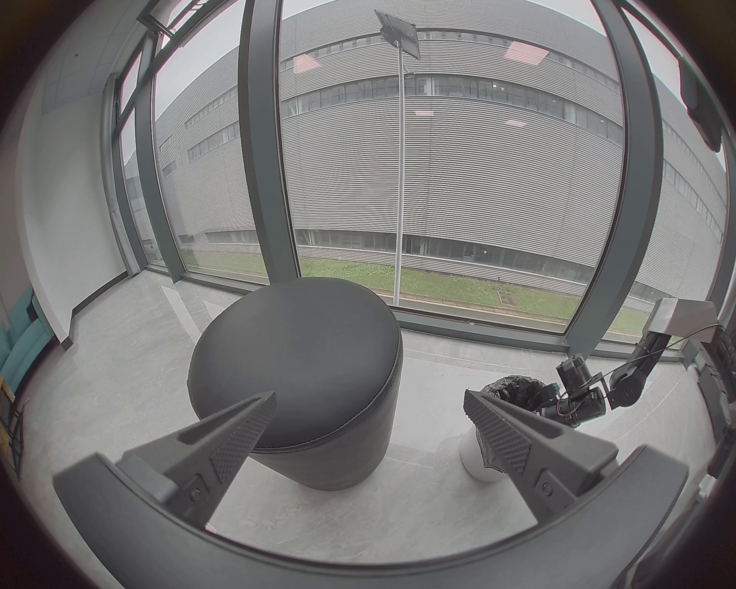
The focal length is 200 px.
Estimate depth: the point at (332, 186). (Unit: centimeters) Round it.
75
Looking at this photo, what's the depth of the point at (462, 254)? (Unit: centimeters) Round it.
73
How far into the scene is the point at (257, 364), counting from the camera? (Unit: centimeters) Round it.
20
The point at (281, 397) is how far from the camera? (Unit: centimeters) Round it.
17
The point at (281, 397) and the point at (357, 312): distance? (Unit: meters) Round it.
0.15
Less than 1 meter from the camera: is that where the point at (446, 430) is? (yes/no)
yes
